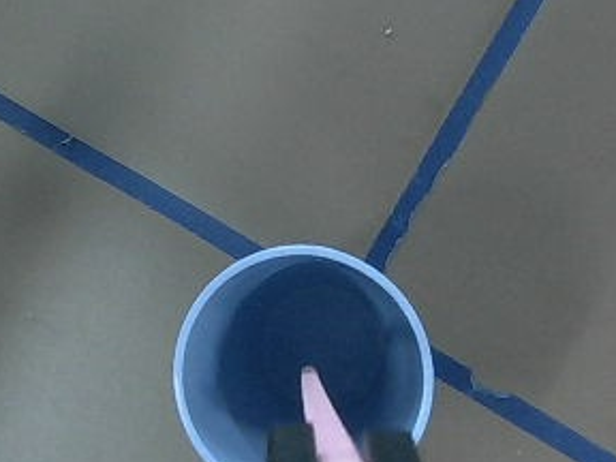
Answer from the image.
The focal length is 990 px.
the point at <84, 48> range from camera (centimeters) = 41.9
the point at <272, 405> camera depth (centimeters) = 39.3
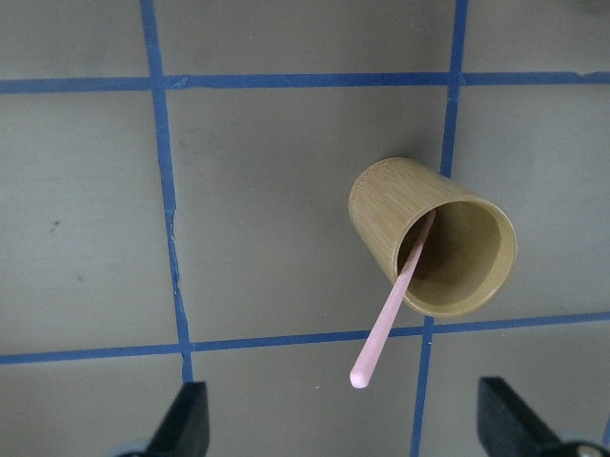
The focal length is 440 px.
the point at <534, 78> range from camera (centimeters) = 36.6
the point at <319, 87> camera depth (centimeters) = 34.9
